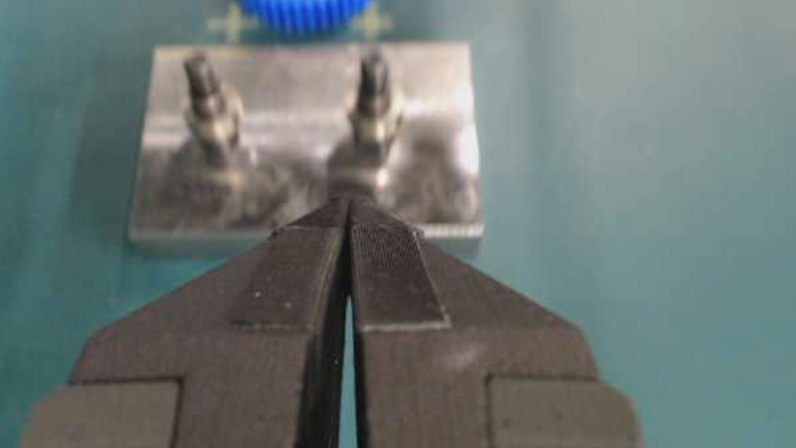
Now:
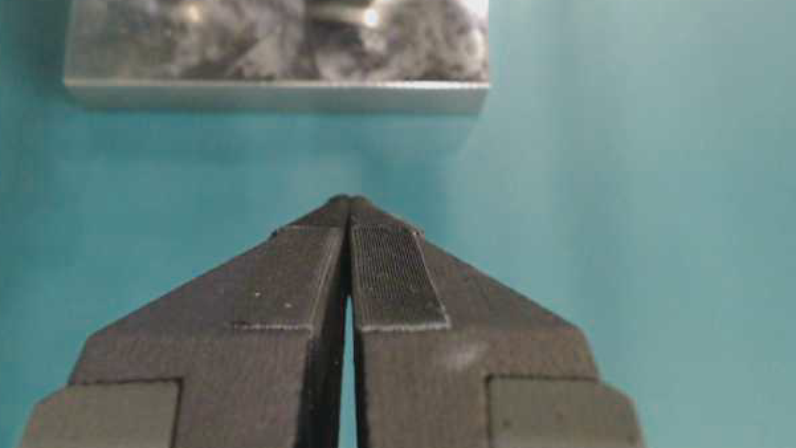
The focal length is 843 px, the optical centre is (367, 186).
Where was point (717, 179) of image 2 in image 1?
[681, 307]
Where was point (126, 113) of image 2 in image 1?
[178, 261]
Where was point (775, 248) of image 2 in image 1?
[736, 365]
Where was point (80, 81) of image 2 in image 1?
[143, 233]
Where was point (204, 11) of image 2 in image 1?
[245, 176]
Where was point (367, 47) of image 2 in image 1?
[379, 202]
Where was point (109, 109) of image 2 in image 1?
[164, 258]
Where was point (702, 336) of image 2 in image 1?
[678, 443]
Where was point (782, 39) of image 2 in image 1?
[729, 189]
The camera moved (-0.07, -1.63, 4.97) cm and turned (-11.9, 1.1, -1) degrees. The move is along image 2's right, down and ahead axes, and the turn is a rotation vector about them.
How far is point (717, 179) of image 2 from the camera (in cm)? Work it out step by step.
In image 1: (681, 307)
Lens distortion: small
With the camera's turn undone = (681, 307) rotated by (11.9, -1.1, 1) degrees = (659, 136)
Shift in x = 659 − 717 = -58 px
Pixels from centre = 659 − 367 = 292 px
Depth = (focal length × move right − pixels from centre × move ahead) ÷ shift = (843 × (-0.07) − 292 × 4.97) ÷ (-58) = (-59.01 − 1451.24) ÷ (-58) = -1510.25 ÷ (-58) = 26.0 cm
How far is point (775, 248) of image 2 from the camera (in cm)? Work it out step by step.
In image 1: (736, 365)
Lens distortion: small
With the camera's turn undone = (736, 365) rotated by (11.9, -1.1, 1) degrees = (707, 193)
Shift in x = 707 − 775 = -68 px
Pixels from centre = 707 − 367 = 340 px
Depth = (focal length × move right − pixels from centre × move ahead) ÷ shift = (843 × (-0.07) − 340 × 4.97) ÷ (-68) = (-59.01 − 1689.8) ÷ (-68) = -1748.81 ÷ (-68) = 25.7 cm
